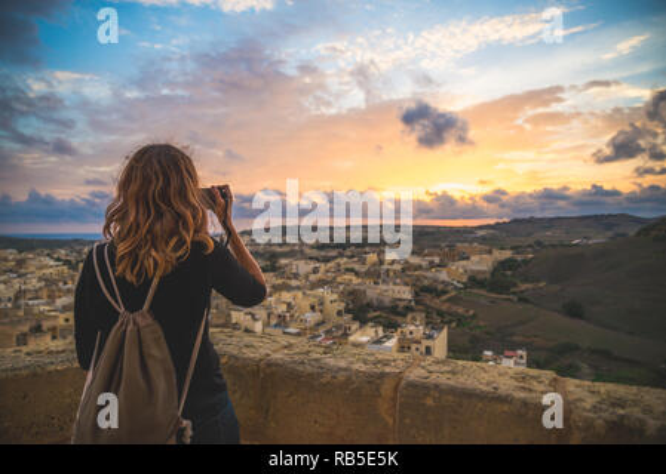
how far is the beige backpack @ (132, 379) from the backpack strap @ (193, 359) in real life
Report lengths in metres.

0.18

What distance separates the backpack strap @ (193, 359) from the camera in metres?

1.40

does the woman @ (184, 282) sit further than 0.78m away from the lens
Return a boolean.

True

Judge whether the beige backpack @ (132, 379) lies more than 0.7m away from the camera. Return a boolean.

True

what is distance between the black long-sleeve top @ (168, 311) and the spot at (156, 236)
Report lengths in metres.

0.21

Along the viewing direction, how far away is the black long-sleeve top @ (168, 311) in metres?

1.37

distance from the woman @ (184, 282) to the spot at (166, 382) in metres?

0.27

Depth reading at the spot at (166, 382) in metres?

1.31

